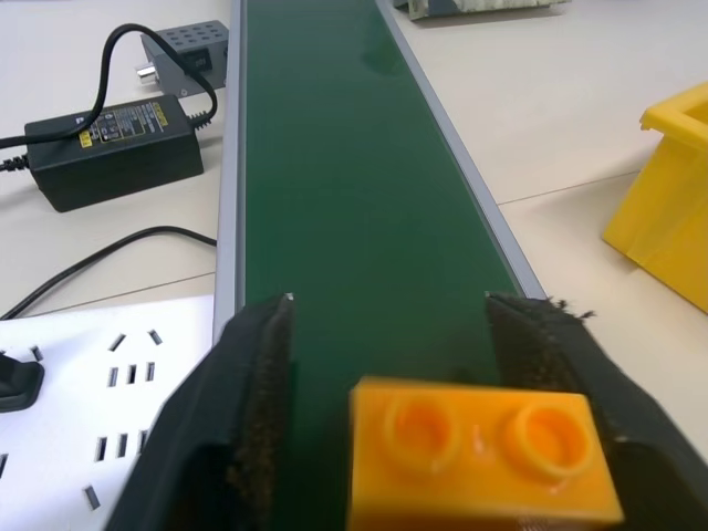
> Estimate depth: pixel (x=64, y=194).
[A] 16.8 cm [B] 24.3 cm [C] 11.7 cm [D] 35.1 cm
[B] 24.3 cm
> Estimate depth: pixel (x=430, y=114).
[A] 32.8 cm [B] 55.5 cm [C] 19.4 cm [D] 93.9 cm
[C] 19.4 cm
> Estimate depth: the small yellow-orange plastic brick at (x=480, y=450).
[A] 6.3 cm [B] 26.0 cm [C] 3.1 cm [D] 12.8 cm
[A] 6.3 cm
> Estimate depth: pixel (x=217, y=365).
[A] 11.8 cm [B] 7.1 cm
[B] 7.1 cm
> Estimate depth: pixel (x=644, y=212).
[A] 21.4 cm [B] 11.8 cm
[A] 21.4 cm
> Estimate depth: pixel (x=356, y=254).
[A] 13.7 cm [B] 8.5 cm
[A] 13.7 cm
